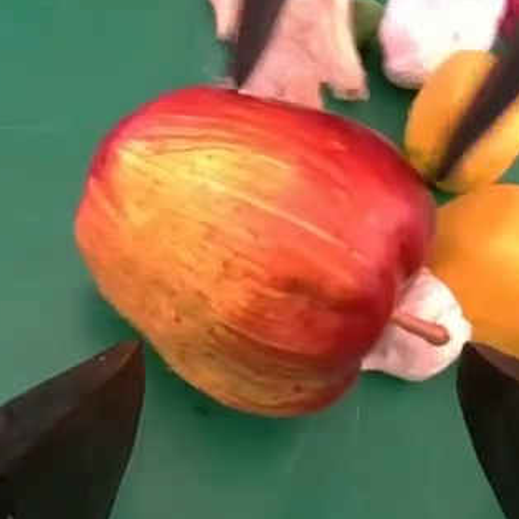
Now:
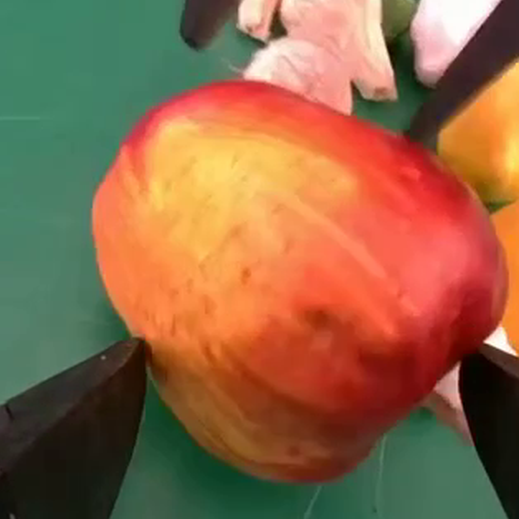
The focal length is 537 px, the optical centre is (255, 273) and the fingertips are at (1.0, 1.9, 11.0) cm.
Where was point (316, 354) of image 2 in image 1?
[297, 315]
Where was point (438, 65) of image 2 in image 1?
[406, 65]
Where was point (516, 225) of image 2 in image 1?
[470, 211]
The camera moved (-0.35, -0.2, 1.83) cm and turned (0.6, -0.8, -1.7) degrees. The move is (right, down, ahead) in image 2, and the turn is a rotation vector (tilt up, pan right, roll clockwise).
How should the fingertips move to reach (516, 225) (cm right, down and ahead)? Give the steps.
In image 1: (470, 211)
Lens distortion: small
With the camera's turn undone = (470, 211) rotated by (-0.6, 0.8, 1.7) degrees = (480, 223)
Disparity in x = 480 - 516 = -36 px
Pixels from centre = 480 - 255 = 225 px
Depth = (focal length × move right - pixels from centre × move ahead) / disparity = (537 × (-0.35) - 225 × 1.83) / (-36) = (-187.95 - 411.75) / (-36) = -599.7 / (-36) = 16.7 cm
Right of the camera = (x - centre x) × depth / focal length = (516 - 255) × 16.7 / 537 = 8.1 cm
Down from the camera = (y - centre y) × depth / focal length = (225 - 273) × 16.7 / 537 = -1.5 cm
From the fingertips = (right, down, depth) - fingertips = (8.1, -1.5, 16.7) - (1.0, 1.9, 11.0) = (7.1, -3.4, 5.7) cm
Between the fingers? no
